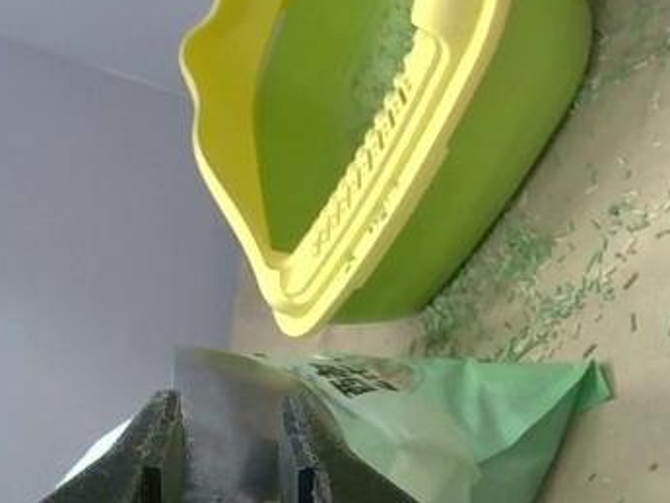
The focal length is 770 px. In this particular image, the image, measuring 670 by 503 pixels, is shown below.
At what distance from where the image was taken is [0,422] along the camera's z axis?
2.621 ft

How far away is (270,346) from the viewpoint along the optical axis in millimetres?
774

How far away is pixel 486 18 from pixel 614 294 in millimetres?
139

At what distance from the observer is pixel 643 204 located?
0.368 meters

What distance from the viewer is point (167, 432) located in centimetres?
12.2

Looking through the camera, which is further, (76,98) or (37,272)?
(76,98)

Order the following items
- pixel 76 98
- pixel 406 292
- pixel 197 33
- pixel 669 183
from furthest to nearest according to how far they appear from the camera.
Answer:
pixel 76 98, pixel 197 33, pixel 406 292, pixel 669 183

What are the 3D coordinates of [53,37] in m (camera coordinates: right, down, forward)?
(-0.362, -0.274, 0.969)

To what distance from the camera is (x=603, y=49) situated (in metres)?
0.422

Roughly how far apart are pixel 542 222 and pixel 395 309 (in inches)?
4.33

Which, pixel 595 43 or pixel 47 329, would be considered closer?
pixel 595 43

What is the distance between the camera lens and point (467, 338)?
0.466 meters

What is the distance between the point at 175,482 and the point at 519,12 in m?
0.318

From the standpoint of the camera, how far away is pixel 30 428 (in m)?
0.810

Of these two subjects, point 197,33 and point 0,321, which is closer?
point 197,33

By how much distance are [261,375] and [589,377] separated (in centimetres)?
25.2

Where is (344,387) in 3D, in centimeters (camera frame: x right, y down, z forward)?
(0.3, 5.4, 30.4)

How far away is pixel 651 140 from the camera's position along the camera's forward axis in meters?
0.375

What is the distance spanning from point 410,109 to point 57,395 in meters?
0.615

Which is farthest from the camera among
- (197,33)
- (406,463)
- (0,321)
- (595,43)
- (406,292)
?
(0,321)

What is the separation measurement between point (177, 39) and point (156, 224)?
23.2 cm

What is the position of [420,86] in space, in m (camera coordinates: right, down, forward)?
(0.040, -0.079, 0.389)

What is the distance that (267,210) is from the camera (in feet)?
1.945
